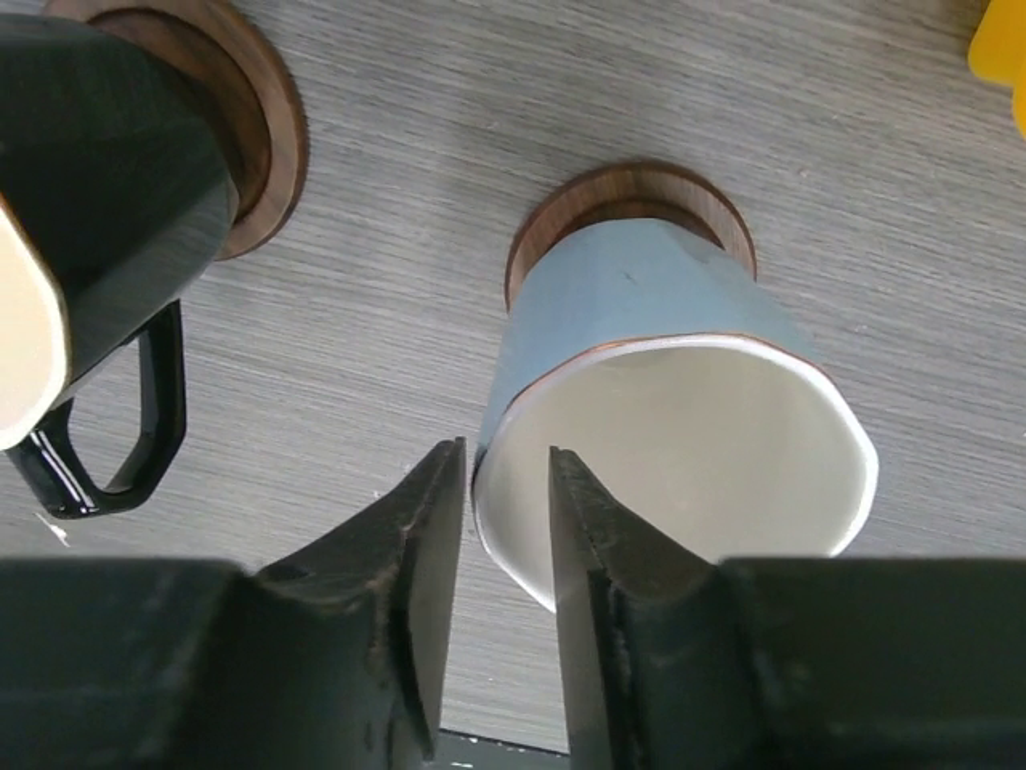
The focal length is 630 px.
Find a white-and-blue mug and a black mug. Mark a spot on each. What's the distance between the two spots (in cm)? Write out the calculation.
White-and-blue mug: at (749, 417), depth: about 17.6 cm
Black mug: at (119, 199), depth: about 13.4 cm
Difference across the image: about 15.9 cm
Depth difference = 17.6 - 13.4 = 4.2 cm
Distance = sqrt(difference across the image^2 + depth difference^2) = sqrt(15.9^2 + 4.2^2) = 16.4 cm
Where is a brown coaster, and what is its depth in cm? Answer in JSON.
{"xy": [247, 95], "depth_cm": 19.8}
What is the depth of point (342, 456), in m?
0.278
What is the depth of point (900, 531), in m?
0.288
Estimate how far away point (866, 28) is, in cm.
18.8
